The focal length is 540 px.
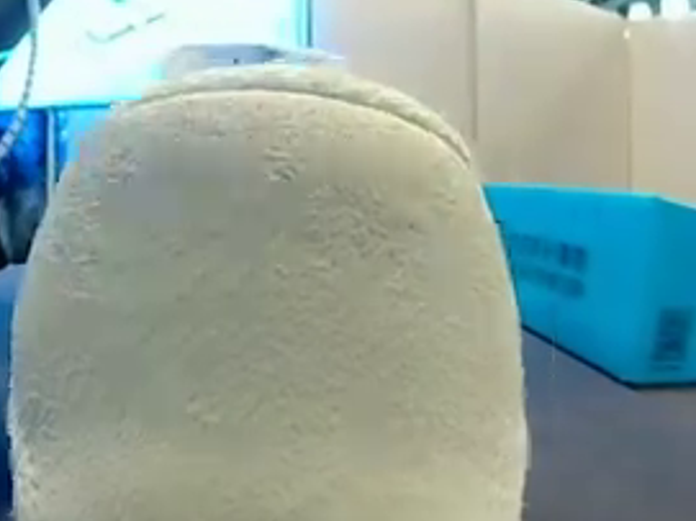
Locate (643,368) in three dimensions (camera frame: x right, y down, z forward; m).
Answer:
(0.228, 0.070, 0.363)

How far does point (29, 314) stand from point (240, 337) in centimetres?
2.9

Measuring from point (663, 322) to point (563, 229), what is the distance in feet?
0.437

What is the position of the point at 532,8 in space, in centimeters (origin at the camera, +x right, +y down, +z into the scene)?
(80.1, -108.0, 202.7)

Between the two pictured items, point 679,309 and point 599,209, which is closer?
point 679,309

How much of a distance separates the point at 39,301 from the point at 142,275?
0.015 m

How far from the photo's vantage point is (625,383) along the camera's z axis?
36.8 cm

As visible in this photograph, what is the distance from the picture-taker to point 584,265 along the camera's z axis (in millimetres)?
432

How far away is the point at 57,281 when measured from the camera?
2.33 inches

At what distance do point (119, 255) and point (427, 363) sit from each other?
38 millimetres

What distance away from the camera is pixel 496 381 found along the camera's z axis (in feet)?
0.215

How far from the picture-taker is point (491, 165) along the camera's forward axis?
2.075 m

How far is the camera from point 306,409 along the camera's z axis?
5.6cm

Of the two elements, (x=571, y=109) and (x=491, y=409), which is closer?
(x=491, y=409)

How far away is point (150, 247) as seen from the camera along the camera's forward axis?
0.194ft

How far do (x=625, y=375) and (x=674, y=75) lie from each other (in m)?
2.179

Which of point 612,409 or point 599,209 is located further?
point 599,209

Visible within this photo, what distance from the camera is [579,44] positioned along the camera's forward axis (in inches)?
81.89

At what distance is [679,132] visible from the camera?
1.958 metres

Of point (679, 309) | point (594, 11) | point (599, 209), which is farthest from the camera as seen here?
point (594, 11)

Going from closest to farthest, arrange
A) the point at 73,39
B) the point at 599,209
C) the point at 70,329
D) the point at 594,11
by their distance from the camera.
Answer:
the point at 70,329 → the point at 599,209 → the point at 73,39 → the point at 594,11

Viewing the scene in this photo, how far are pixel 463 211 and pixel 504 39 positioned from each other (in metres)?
2.244

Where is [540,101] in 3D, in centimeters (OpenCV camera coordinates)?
(80.0, -67.4, 207.7)
